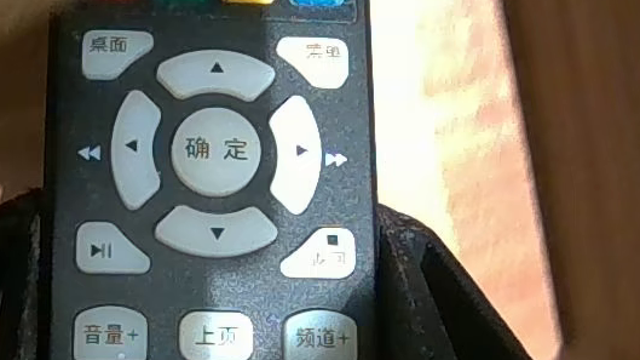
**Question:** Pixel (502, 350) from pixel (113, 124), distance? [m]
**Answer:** Around 0.050m.

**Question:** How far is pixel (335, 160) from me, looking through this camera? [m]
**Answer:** Around 0.099m.

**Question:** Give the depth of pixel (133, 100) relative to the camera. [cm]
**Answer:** Around 9.4cm.

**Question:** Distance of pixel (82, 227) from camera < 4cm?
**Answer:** No.

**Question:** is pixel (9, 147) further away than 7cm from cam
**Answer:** Yes.

